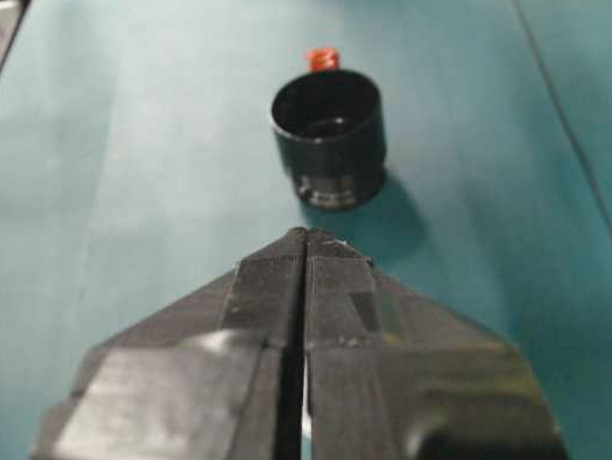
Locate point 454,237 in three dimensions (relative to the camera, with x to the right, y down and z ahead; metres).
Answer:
(0.092, 0.004, 0.455)

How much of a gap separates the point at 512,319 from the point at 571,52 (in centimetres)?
25.8

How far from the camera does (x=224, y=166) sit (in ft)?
1.772

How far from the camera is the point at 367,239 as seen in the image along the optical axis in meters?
0.467

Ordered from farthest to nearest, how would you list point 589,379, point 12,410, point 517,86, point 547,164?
point 517,86 > point 547,164 > point 12,410 > point 589,379

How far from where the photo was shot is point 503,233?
0.451 meters

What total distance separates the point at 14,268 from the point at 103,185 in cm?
8.9

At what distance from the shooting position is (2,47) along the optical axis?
0.722 metres

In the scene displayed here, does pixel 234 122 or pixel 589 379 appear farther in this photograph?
pixel 234 122

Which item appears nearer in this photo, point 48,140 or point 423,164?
point 423,164

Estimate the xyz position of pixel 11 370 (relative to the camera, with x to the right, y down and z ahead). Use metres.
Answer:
(-0.178, 0.084, 0.446)

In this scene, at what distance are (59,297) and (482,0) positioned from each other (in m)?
0.421

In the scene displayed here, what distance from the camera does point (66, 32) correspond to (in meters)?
0.718

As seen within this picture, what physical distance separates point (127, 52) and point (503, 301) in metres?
0.425

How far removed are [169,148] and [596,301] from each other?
328mm

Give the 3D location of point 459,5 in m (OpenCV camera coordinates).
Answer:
(0.132, -0.194, 0.632)

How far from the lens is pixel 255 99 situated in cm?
59.0

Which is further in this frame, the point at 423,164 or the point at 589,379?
the point at 423,164

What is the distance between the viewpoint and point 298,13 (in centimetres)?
66.8

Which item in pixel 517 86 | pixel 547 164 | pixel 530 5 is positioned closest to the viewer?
pixel 547 164

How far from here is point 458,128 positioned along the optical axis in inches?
20.59

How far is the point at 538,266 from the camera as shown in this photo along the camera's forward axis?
0.428 metres

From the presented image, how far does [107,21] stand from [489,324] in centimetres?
49.8
